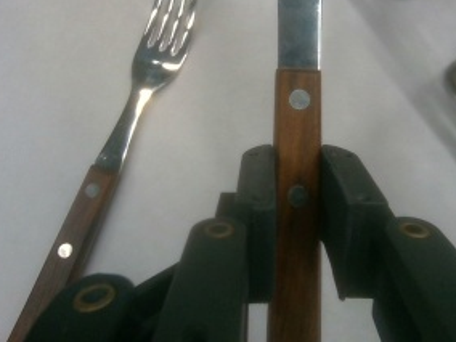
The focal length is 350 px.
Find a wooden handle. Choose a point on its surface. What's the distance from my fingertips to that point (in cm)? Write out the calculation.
Where the fingertips would meet: pixel (293, 169), depth: about 11.2 cm
Wooden handle: pixel (66, 257), depth: about 14.6 cm
Forward = object depth - fingertip depth = 14.6 - 11.2 = 3.4 cm
Right of the fingertips: about -9.3 cm
Down from the fingertips: about 3.9 cm
Distance = sqrt(forward^2 + right^2 + down^2) = sqrt(3.4^2 + (-9.3)^2 + 3.9^2) = 10.6 cm
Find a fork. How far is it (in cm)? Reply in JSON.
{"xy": [161, 53], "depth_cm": 17.7}
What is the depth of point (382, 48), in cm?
18.7
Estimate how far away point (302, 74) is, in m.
0.086
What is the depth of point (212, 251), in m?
0.060
